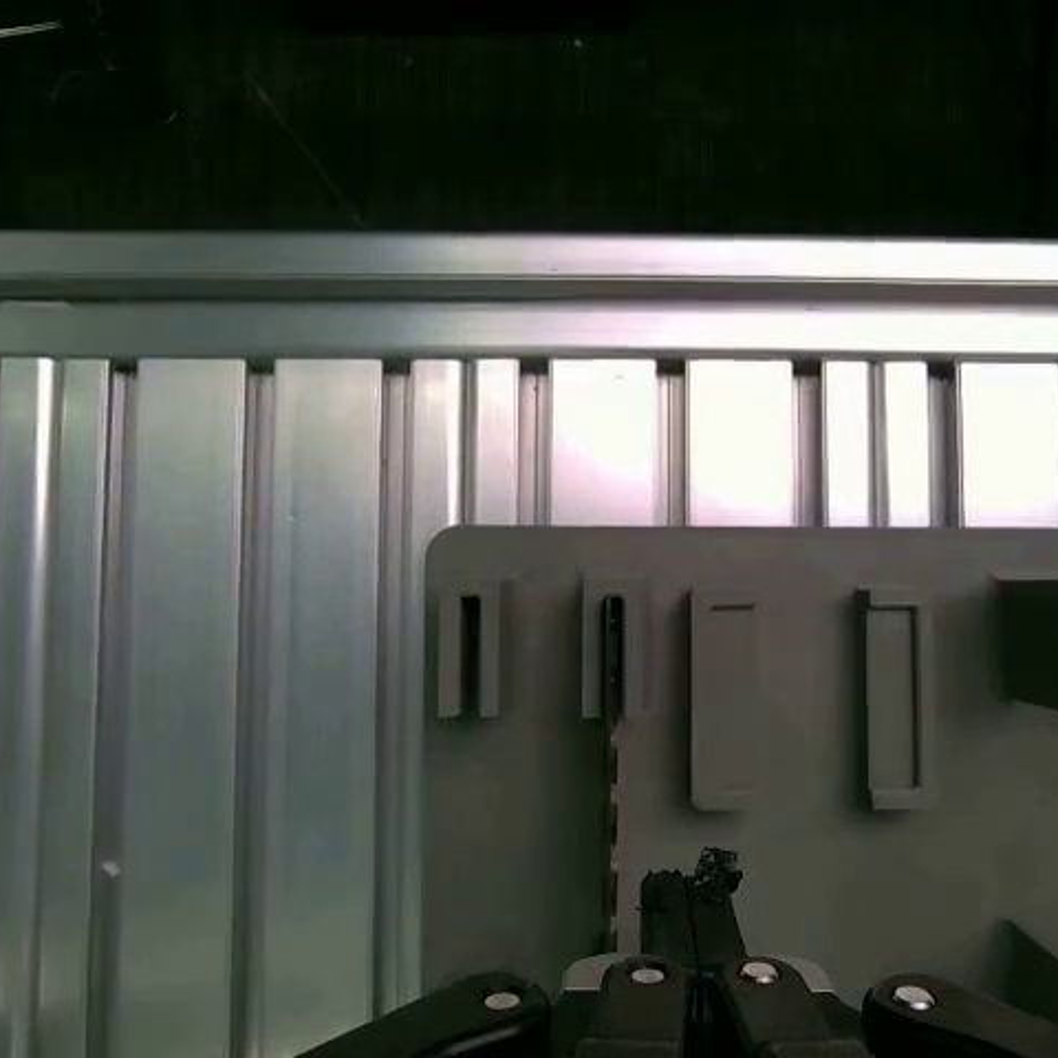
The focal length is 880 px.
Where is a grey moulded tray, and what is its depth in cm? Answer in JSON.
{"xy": [909, 717], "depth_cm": 23.2}
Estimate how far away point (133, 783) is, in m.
0.24
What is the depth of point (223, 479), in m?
0.25
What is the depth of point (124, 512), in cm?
24.8
